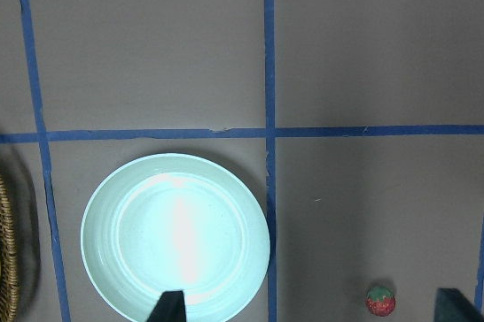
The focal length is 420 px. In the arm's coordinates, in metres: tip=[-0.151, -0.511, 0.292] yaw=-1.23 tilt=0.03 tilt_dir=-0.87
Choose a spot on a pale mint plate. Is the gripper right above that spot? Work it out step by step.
Pale mint plate: pixel (172, 222)
Where the gripper would land: (288, 184)
Offset right in the picture ≈ -0.125 m
Offset up in the picture ≈ -0.039 m
Picture right, in the arm's axes = (cos(yaw), sin(yaw)) = (cos(-1.23), sin(-1.23)) = (0.334, -0.942)
Picture up, in the arm's axes = (-sin(yaw), cos(yaw)) = (0.942, 0.334)
Move = offset right × picture right + offset up × picture up = -0.125 × (0.334, -0.942) + (-0.039) × (0.942, 0.334) = (-0.078, 0.105) m
Target = tip + move = (-0.151, -0.511) + (-0.078, 0.105) = (-0.229, -0.406) m
Length of the move = √((-0.078)² + 0.105²) = 0.131 m
Lined up (within 0.02 m)? 0.131 ≥ 0.02, so no
